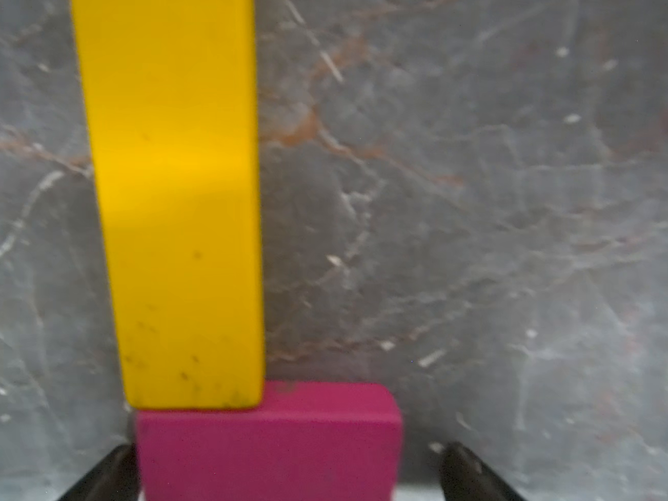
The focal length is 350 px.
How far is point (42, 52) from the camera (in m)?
0.071
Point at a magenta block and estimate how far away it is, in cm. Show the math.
Position in the image: (296, 459)
Opposite edges: (137, 450), (399, 452)
Span in the image = sqrt((399 - 137)**2 + (452 - 450)**2) = 262 px
Physical span ~ 6.0 cm
Distance from the camera = focal length * physical span / span in the image = 350 * 6.0 / 262 = 8.0 cm
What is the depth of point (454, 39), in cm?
7.2
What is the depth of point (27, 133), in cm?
7.5
